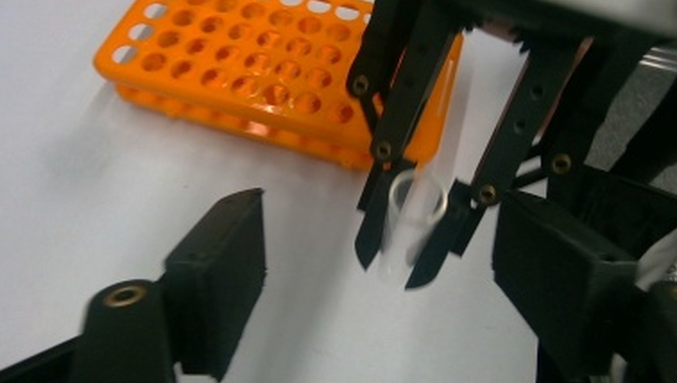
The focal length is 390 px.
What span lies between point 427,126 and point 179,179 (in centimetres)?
17.9

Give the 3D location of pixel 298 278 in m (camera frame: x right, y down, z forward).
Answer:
(-0.027, 0.057, 0.258)

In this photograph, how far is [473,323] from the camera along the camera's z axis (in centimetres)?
24.9

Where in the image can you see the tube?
[412, 217]

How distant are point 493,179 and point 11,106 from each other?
0.36 meters

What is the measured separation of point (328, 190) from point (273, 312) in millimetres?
92

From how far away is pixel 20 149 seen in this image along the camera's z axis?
29.2 cm

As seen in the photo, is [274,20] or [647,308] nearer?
[647,308]

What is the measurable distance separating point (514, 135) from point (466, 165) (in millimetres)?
180

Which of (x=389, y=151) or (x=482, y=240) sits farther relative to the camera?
(x=482, y=240)

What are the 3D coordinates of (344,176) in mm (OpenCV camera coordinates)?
(5, -11, 289)

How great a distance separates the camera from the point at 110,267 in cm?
25.8

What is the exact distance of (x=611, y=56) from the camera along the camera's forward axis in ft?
0.35

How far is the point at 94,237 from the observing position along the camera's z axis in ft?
0.87

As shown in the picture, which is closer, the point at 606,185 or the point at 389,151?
the point at 389,151

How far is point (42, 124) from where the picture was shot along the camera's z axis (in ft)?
0.99

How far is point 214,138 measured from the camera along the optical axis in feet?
0.98

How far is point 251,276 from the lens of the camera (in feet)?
0.29
